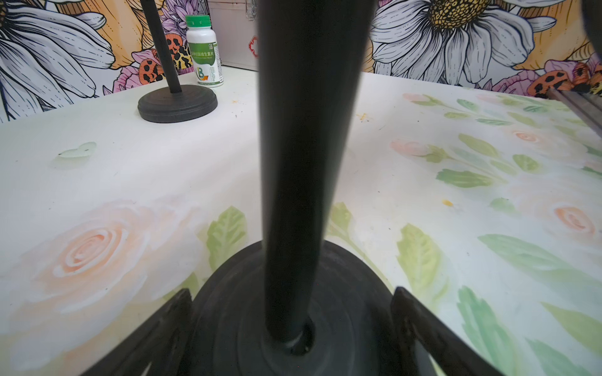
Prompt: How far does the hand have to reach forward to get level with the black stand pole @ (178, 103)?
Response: 265 mm

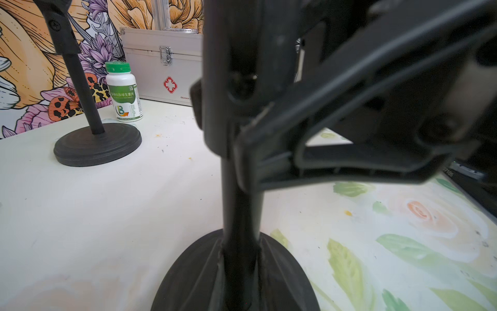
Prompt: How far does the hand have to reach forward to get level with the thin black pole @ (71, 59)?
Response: 190 mm

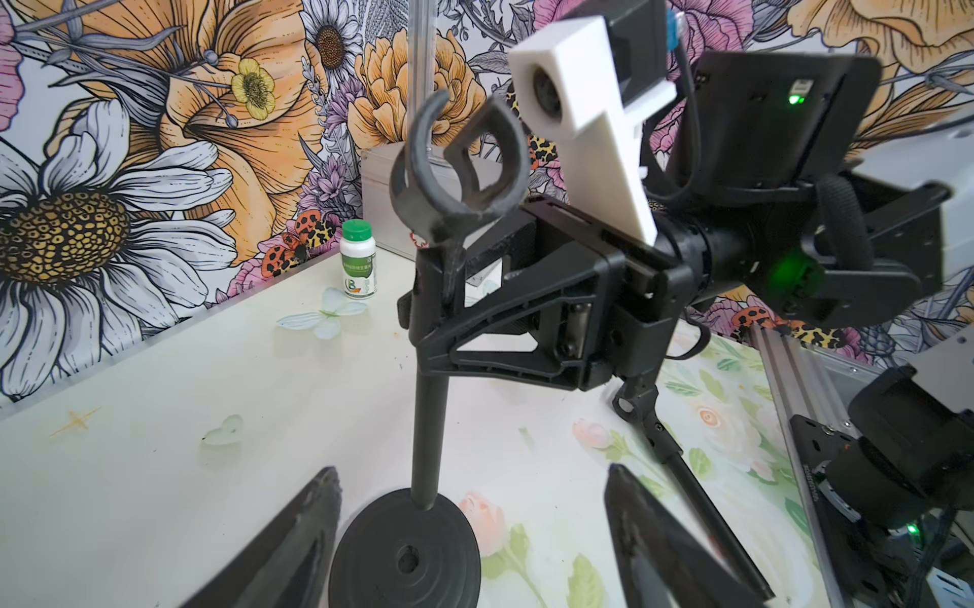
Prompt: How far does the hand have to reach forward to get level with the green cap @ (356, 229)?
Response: 404 mm

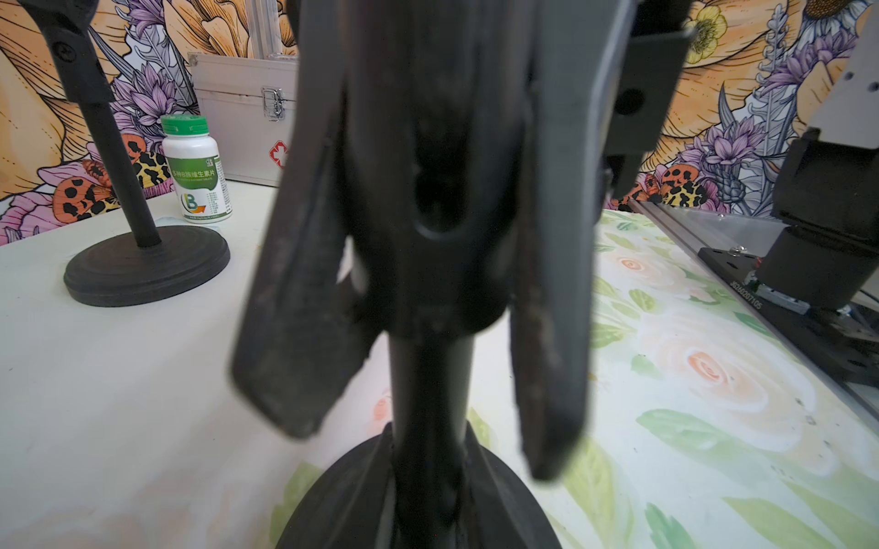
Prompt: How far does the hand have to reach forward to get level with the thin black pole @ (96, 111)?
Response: 184 mm

